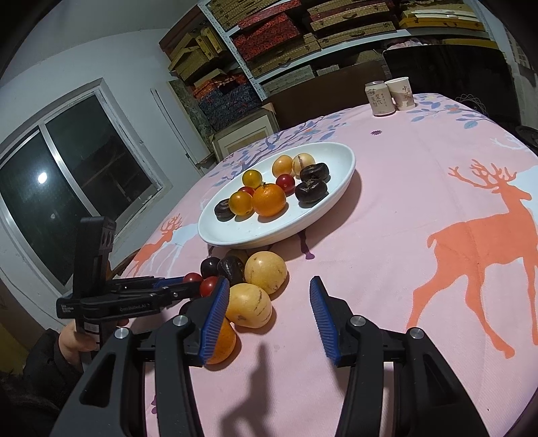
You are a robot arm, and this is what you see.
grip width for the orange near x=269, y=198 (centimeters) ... 4.5
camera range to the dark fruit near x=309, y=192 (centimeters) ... 24.3
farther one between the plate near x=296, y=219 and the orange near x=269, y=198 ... orange
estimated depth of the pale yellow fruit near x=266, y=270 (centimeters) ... 17.8
